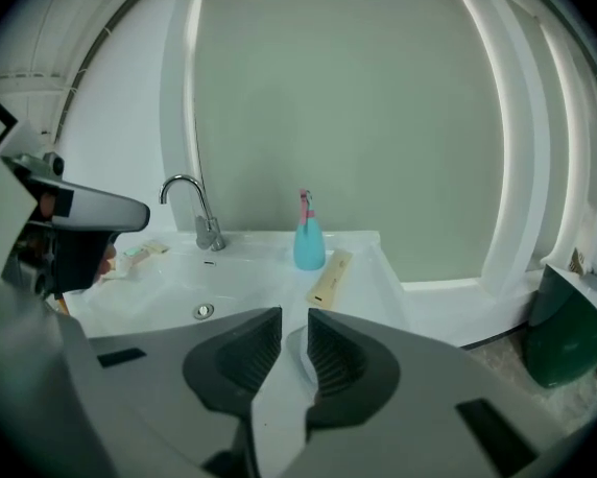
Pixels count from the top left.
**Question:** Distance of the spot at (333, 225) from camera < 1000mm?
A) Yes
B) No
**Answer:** A)

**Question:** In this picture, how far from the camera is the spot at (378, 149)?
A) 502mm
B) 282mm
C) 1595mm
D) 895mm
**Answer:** A)

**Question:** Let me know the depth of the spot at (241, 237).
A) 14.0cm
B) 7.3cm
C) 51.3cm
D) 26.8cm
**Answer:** C)

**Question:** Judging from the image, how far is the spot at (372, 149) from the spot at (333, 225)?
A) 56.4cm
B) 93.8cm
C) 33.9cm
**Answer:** C)

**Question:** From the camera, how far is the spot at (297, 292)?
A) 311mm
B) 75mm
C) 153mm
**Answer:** A)

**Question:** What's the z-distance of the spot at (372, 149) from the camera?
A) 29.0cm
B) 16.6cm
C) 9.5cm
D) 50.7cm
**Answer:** D)

